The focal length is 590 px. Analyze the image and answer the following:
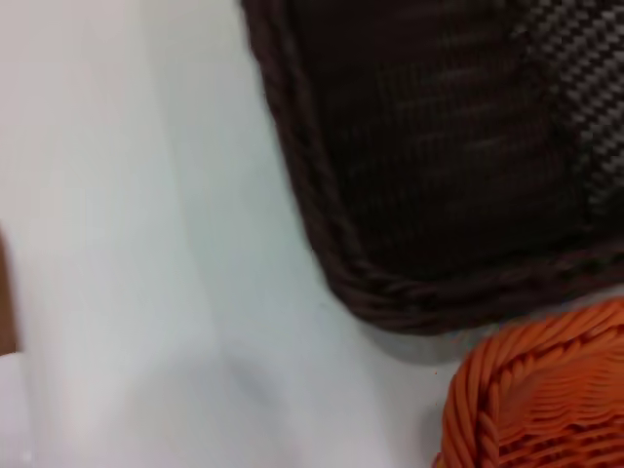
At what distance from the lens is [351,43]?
32.3 centimetres

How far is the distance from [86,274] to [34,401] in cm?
5.8

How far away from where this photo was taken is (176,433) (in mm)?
257

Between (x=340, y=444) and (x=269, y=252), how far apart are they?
95mm

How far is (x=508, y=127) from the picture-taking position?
31.6cm

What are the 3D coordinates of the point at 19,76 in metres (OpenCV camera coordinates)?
(-0.154, -0.082, 0.306)

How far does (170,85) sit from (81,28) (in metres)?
0.058

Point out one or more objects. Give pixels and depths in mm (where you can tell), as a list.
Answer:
- orange basket (541, 400)
- brown basket (429, 175): 303 mm

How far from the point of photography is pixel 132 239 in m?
0.284

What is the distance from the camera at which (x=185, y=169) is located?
0.981 feet

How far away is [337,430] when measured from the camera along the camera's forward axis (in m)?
0.266

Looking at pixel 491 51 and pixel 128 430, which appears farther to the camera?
pixel 491 51

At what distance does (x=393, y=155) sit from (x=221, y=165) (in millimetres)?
88

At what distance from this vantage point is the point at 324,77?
0.314 meters

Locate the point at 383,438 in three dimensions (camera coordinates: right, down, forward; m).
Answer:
(0.029, 0.091, 0.267)

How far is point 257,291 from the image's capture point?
0.283 meters
